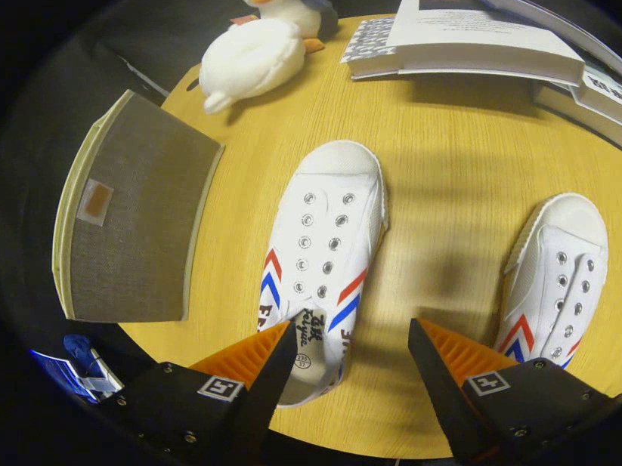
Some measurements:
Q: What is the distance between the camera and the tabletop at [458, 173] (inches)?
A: 7.1
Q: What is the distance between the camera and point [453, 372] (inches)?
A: 2.9
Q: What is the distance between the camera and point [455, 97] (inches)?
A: 7.3
